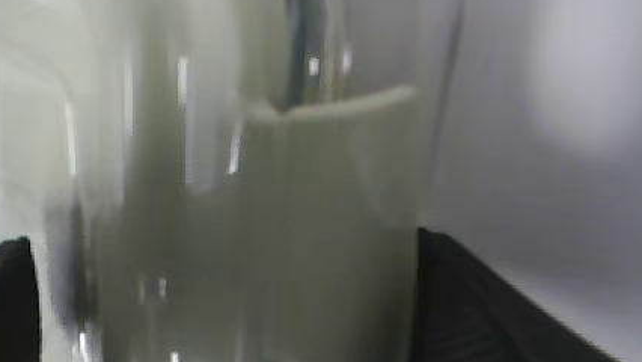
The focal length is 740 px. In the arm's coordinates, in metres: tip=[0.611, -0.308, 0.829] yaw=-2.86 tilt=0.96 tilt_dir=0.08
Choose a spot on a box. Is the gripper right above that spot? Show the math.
Box: at (193, 177)
Where the gripper would land: (219, 287)
Gap right in the picture ≈ 0.016 m, ignoring height (the point only appears left of the landing spot because of the viewpoint)
Gap up in the picture ≈ 0.027 m
Picture right, in the arm's axes = (cos(yaw), sin(yaw)) = (cos(-2.86), sin(-2.86)) = (-0.961, -0.278)
Picture up, in the arm's axes = (-sin(yaw), cos(yaw)) = (0.278, -0.961)
Move = gap right × picture right + gap up × picture up = 0.016 × (-0.961, -0.278) + 0.027 × (0.278, -0.961) = (-0.008, -0.030) m
New position = tip + move = (0.611, -0.308) + (-0.008, -0.030) = (0.603, -0.338) m
Distance to move = √((-0.008)² + (-0.030)²) = 0.031 m
Lined up (within 0.02 m)? 0.031 ≥ 0.02, so no
